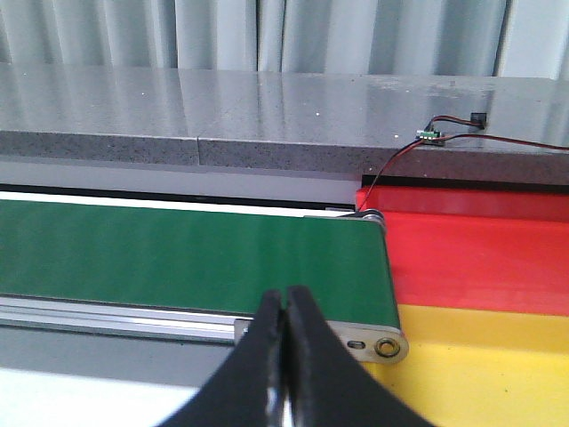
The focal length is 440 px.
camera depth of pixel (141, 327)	30.8 cm.
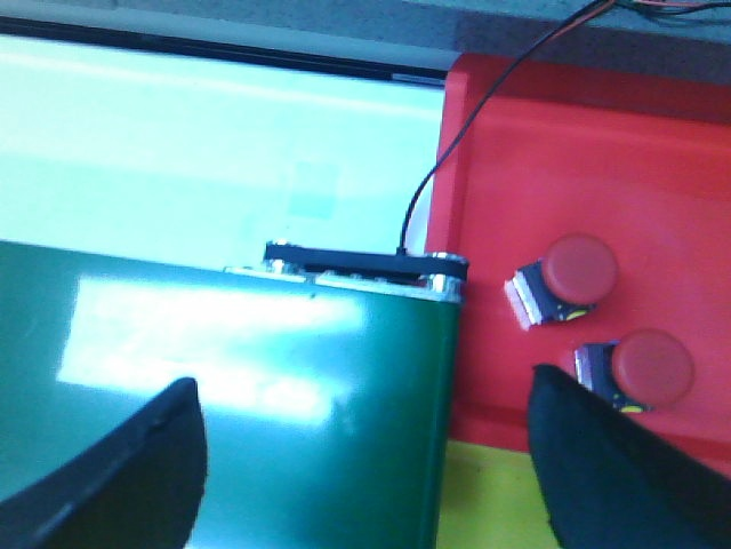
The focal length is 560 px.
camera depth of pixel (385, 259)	30.6 cm.
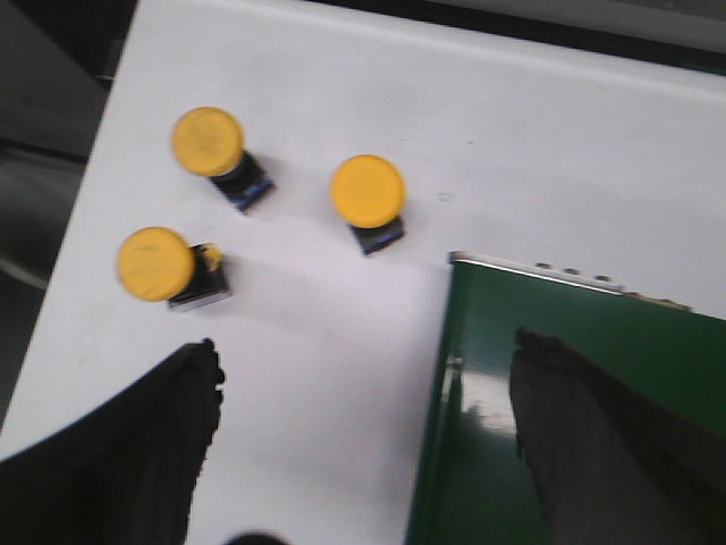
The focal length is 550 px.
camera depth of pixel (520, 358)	11.7 cm.
